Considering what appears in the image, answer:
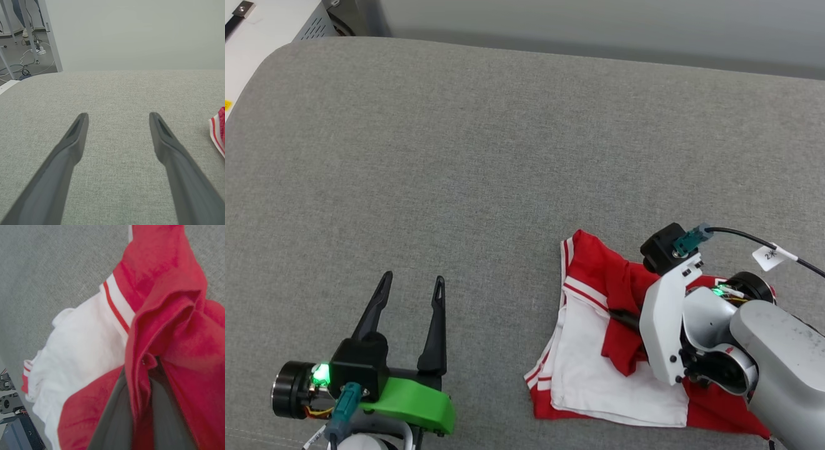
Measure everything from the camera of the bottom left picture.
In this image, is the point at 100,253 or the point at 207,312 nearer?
the point at 207,312

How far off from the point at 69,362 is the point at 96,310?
40mm

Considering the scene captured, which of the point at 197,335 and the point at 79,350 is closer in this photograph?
the point at 197,335

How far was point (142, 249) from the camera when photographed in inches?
3.32

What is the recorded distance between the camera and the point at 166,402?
6.0 centimetres

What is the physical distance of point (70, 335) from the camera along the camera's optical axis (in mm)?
106

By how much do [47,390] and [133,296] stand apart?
0.101 metres

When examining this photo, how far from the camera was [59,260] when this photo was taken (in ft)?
0.538

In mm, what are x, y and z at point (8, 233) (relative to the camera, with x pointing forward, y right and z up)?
(227, -144, 145)

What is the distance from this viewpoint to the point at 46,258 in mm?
175

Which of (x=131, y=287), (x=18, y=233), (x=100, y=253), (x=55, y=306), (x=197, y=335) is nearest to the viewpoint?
(x=197, y=335)

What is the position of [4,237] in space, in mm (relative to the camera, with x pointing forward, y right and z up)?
(232, -151, 141)

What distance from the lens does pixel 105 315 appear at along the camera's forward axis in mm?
105

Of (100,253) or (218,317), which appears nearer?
(218,317)

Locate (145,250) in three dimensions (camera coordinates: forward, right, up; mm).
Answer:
(83, 18, 49)

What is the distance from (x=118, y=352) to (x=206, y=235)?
0.101 metres

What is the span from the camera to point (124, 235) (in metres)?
0.127

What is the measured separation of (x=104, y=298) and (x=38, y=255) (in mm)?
129

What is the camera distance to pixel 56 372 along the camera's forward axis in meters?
0.122

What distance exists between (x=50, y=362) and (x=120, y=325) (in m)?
0.060

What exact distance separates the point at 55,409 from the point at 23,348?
0.095 m

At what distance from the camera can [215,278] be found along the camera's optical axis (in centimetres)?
9.0

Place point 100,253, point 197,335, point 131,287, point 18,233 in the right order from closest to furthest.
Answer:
point 197,335
point 131,287
point 100,253
point 18,233
